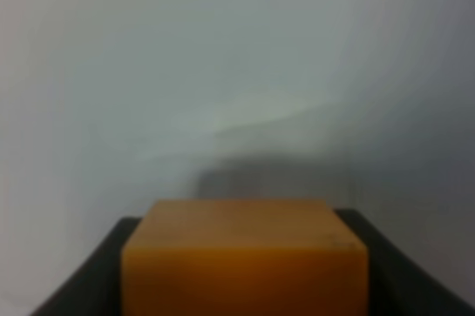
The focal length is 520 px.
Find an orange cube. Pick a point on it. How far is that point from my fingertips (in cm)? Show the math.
Where the fingertips would meet: at (232, 245), depth ≈ 12.0 cm
Orange cube: at (200, 257), depth ≈ 9.4 cm
Ahead = object depth − fingertip depth = 9.4 − 12.0 = -2.6 cm
Right of the fingertips ≈ -0.7 cm
Down from the fingertips ≈ -0.4 cm
Straight-line distance = √(ahead² + right² + down²) = √((-2.6)² + (-0.7)² + (-0.4)²) = 2.7 cm
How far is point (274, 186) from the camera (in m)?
0.15
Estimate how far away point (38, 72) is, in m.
0.17
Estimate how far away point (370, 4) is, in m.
0.14
